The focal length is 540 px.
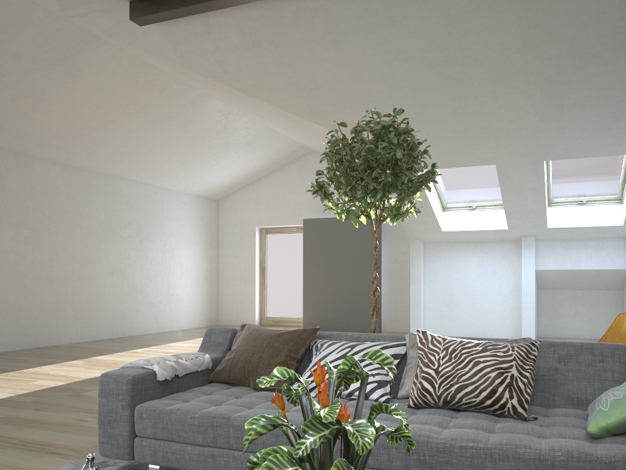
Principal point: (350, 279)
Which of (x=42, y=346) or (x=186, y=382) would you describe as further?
(x=42, y=346)

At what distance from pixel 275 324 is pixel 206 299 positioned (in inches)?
61.8

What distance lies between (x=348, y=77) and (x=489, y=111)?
162 cm

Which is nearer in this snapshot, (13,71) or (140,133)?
(13,71)

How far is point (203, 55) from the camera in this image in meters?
5.86

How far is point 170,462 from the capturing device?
2391 millimetres

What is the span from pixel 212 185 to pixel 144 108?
3.52 meters

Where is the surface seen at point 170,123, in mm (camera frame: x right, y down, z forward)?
(-2759, -2387, 8304)

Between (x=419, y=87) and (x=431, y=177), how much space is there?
3.11m

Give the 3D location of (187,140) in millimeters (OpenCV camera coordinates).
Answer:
(-2693, -2311, 8989)

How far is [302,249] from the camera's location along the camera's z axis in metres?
11.5

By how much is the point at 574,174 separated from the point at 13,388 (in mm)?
7208

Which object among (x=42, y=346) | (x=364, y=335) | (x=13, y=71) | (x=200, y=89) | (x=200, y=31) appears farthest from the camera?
(x=42, y=346)

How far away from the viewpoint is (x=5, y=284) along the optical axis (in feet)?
24.5

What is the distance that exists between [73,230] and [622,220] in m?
8.38

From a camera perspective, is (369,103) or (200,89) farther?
(200,89)

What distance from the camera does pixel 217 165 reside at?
33.9ft

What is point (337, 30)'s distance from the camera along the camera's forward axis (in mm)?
5269

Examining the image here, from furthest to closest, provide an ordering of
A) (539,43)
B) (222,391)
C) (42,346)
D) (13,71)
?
(42,346), (13,71), (539,43), (222,391)

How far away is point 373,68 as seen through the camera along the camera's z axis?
5.68 metres

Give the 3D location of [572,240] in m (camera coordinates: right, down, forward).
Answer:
(3.53, -0.62, 8.63)

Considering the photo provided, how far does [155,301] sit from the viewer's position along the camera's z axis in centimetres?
1023

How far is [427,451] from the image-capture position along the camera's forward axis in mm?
1960
